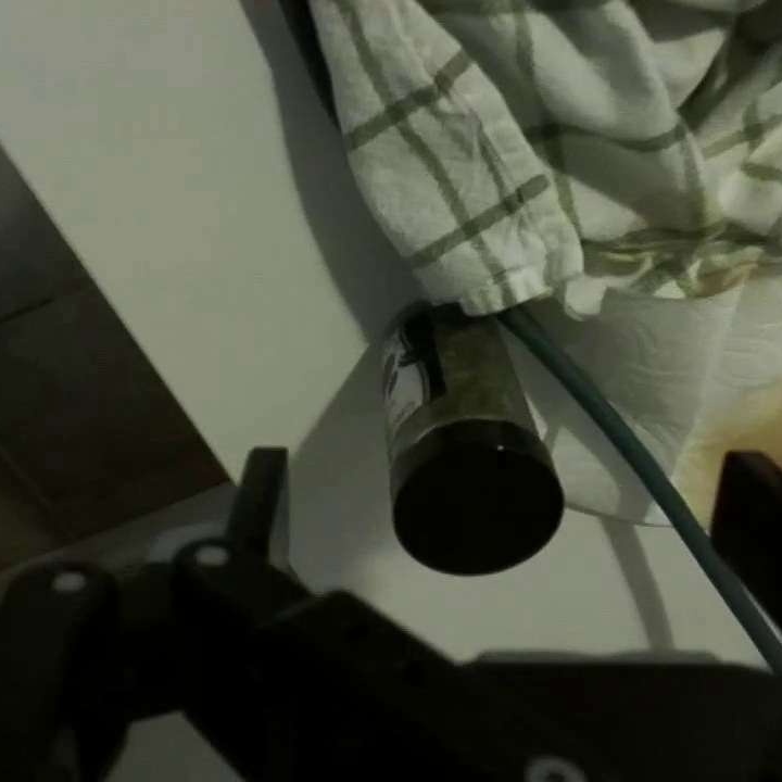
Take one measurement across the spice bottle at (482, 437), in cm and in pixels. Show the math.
True size ≈ 4.4 cm
Edge pixels: (386, 443), (538, 434)
Size in the image = √((538 - 386)² + (443 - 434)²) = 152 px
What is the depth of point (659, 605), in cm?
35.6
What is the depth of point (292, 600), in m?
0.099
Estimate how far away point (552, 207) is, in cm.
21.7
